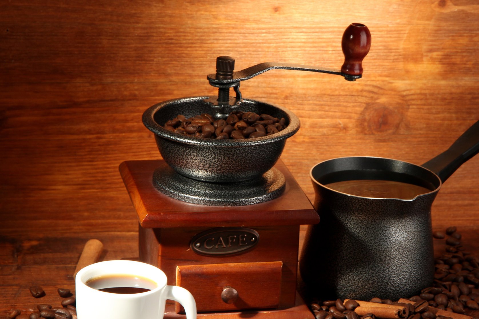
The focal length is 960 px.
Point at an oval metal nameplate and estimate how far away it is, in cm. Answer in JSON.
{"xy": [224, 241], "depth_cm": 70.5}
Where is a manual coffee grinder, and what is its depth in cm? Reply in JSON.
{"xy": [229, 201], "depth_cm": 70.2}
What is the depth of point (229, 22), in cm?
84.7
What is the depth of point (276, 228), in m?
0.712
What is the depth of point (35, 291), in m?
0.752
